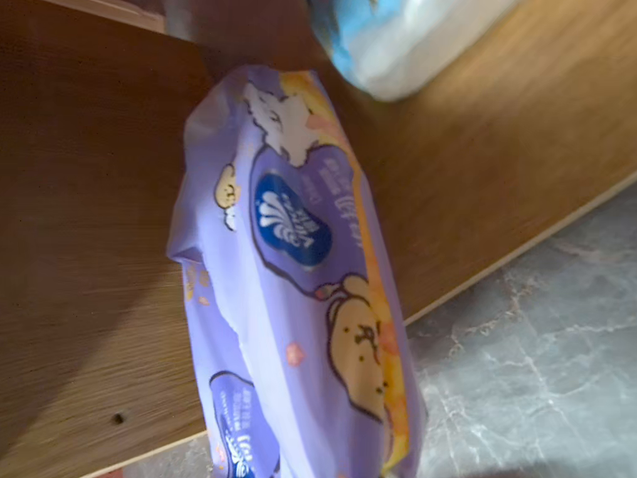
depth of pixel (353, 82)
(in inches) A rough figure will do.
It's about 6 inches away.

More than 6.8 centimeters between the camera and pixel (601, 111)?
Yes.

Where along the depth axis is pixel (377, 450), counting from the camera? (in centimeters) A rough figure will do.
Close to 8 centimeters.

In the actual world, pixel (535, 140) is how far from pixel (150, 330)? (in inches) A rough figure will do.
Just about 7 inches.

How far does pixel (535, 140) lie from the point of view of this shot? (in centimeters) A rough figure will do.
The depth is 13 centimeters.

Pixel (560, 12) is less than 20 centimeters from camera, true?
Yes.

